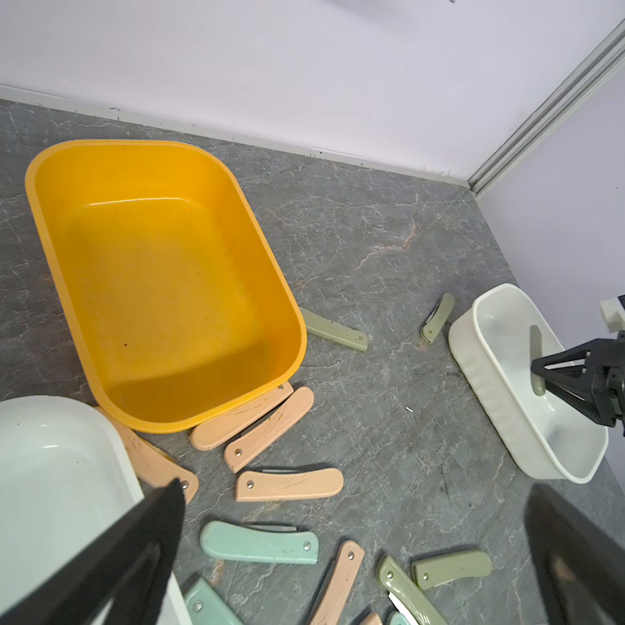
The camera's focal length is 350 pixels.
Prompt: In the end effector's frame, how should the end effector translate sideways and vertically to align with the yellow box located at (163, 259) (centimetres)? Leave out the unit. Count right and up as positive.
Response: -18.0, -3.0

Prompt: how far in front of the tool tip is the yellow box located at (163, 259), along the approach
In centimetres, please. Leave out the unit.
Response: 27.2

